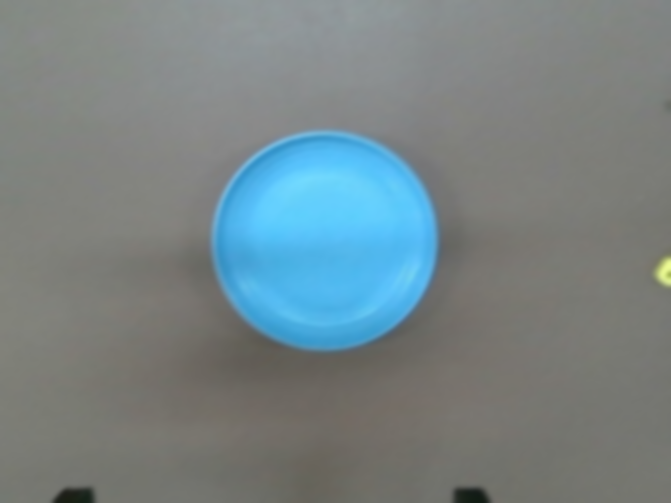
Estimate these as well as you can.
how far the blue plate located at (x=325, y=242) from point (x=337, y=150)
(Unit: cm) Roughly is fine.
8 cm
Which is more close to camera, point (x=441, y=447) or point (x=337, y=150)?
Point (x=337, y=150)
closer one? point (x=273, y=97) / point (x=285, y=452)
Point (x=273, y=97)
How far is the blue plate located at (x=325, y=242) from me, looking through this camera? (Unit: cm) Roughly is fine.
55 cm
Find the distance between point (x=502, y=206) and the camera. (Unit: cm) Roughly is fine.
56 cm
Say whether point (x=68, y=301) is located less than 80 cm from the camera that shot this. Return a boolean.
True
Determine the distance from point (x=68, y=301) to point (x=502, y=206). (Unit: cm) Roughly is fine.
41 cm
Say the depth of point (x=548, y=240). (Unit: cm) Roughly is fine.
57 cm
